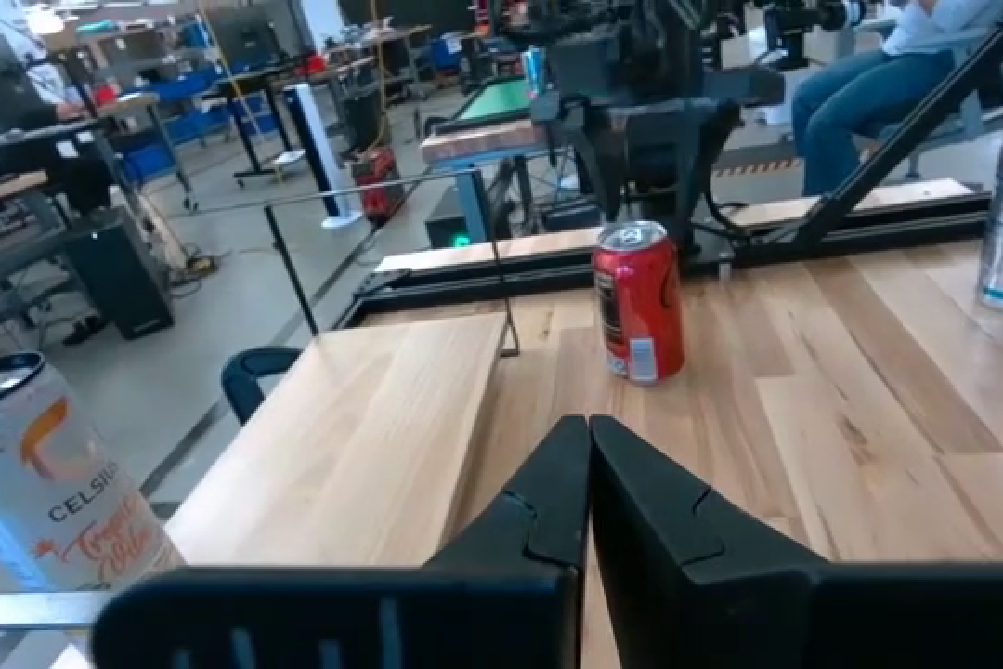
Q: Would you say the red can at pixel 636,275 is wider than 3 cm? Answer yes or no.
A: yes
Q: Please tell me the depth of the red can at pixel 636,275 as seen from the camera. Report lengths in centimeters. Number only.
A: 44.8
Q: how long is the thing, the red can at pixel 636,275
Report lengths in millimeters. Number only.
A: 127
